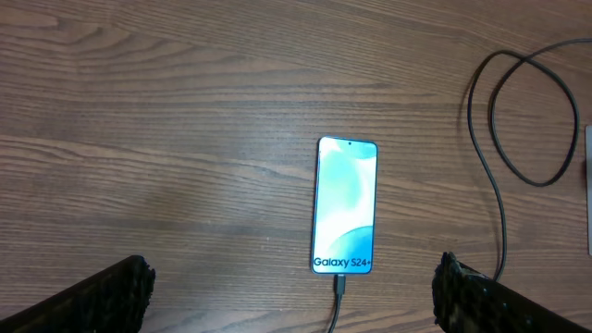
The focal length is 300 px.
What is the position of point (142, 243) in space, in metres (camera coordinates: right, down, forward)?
(-0.156, 0.077, 0.302)

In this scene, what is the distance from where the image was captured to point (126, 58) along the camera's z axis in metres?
0.310

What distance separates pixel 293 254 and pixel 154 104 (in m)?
0.221

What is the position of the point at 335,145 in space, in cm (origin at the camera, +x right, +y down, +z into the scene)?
(4.5, -2.5, 35.4)

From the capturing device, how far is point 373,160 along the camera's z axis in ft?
1.195

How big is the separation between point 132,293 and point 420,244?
0.367 meters

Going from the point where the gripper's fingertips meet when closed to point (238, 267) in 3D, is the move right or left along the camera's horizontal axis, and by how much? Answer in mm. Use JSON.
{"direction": "left", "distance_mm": 62}

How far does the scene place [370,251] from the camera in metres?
0.355

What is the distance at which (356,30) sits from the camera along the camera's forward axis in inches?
15.01

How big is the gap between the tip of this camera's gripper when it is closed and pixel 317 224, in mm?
251

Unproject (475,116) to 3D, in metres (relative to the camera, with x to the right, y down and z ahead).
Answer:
(0.252, -0.072, 0.421)

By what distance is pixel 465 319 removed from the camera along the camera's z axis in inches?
3.20

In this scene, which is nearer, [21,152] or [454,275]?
[454,275]

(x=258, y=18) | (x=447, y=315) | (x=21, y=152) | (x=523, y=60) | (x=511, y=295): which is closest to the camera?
(x=511, y=295)

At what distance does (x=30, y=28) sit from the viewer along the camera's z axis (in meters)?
0.291

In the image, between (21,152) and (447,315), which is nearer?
(447,315)

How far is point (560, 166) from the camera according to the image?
0.455m

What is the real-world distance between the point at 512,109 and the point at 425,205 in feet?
0.687

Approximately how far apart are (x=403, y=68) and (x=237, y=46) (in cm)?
21.6

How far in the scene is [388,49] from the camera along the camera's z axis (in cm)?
39.2

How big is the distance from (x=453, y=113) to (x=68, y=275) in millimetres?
485

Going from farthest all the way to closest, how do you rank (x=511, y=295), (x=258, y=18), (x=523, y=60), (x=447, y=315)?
1. (x=523, y=60)
2. (x=258, y=18)
3. (x=447, y=315)
4. (x=511, y=295)

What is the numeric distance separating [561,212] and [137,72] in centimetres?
60.6

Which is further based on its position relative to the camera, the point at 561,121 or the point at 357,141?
the point at 561,121

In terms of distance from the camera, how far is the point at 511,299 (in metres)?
0.066

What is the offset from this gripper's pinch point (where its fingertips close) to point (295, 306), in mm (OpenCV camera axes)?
(-1, 123, 242)

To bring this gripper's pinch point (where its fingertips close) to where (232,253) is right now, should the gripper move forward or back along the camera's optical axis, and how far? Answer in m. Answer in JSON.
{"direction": "forward", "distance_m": 0.229}
